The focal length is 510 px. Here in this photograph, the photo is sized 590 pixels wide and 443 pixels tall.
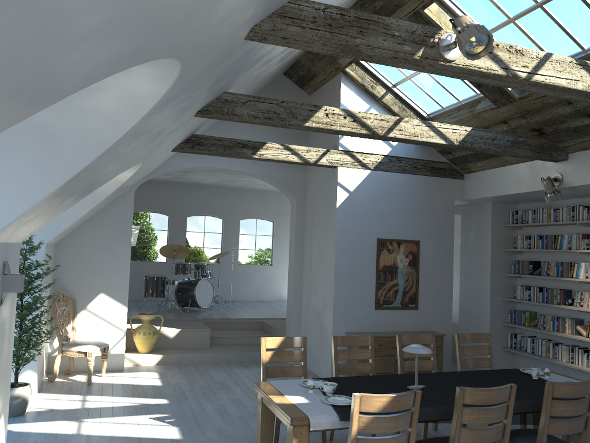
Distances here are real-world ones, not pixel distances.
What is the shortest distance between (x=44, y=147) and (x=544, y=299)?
7.12 m

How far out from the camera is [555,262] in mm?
7525

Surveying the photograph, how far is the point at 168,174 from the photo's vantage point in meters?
11.4

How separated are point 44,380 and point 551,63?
268 inches

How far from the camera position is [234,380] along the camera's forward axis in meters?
7.18

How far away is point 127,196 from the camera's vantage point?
300 inches

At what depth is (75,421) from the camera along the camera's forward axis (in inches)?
207

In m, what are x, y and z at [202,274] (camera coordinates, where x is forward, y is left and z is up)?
(11.11, 2.01, -1.15)

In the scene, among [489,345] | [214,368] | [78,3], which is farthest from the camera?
[214,368]

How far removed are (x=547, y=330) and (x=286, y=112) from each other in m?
5.29

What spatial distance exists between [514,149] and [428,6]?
1940 millimetres

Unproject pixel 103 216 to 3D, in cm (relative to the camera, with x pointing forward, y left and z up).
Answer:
(749, 280, 8)

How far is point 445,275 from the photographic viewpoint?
26.1 ft

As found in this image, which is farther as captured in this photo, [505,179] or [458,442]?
[505,179]

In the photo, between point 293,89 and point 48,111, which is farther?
point 293,89

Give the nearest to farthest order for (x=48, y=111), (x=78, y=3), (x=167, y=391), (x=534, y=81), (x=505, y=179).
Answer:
1. (x=78, y=3)
2. (x=48, y=111)
3. (x=534, y=81)
4. (x=167, y=391)
5. (x=505, y=179)

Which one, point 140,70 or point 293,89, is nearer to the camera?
point 140,70

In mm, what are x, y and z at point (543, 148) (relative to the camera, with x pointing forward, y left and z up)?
(6187, -3004, 883)

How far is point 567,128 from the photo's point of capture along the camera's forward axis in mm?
5913

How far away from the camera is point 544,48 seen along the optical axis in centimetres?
548

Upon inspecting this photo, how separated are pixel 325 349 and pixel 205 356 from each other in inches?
80.1

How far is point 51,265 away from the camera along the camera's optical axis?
6828 millimetres

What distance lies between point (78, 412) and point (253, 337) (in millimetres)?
3977
